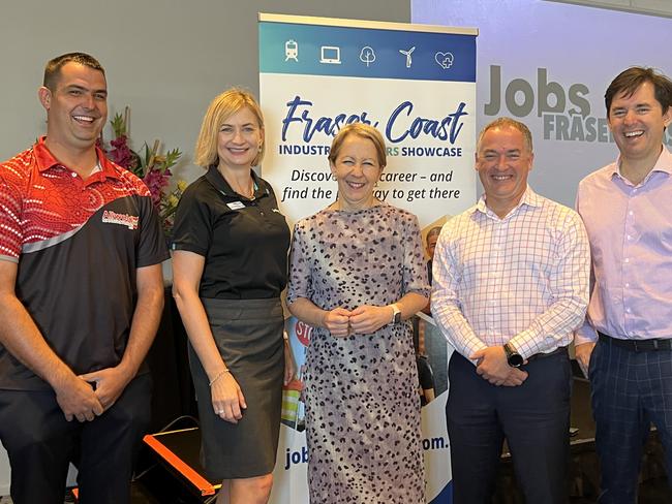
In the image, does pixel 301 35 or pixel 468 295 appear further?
pixel 301 35

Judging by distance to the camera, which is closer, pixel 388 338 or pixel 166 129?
pixel 388 338

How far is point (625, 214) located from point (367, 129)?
0.93 m

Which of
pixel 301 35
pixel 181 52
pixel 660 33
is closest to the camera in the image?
pixel 301 35

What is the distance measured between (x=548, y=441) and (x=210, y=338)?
3.76 feet

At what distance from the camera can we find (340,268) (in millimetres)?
2275

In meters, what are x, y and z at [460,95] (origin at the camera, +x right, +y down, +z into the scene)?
(0.57, -0.71, 2.96)

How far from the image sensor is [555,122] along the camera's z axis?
495 centimetres

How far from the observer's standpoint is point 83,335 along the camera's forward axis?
6.44 ft

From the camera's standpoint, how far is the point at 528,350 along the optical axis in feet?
6.82

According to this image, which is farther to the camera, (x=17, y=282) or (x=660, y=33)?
(x=660, y=33)

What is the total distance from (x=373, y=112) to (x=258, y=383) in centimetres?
133

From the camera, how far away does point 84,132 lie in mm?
2037

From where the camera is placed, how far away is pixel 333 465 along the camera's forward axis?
2293 mm

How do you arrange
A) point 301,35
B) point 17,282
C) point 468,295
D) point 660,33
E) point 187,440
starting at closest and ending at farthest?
point 17,282
point 468,295
point 301,35
point 187,440
point 660,33

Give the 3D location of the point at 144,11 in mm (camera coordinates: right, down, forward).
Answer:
(-1180, -1479, 4012)

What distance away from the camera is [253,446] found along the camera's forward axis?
6.89 ft

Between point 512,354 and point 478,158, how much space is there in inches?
27.9

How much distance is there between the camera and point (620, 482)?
87.4 inches

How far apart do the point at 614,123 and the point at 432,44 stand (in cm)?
97

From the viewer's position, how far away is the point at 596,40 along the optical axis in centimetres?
509

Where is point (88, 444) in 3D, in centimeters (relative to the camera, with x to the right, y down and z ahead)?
(-77, 60, 203)

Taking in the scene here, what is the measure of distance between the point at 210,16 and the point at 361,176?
7.94ft
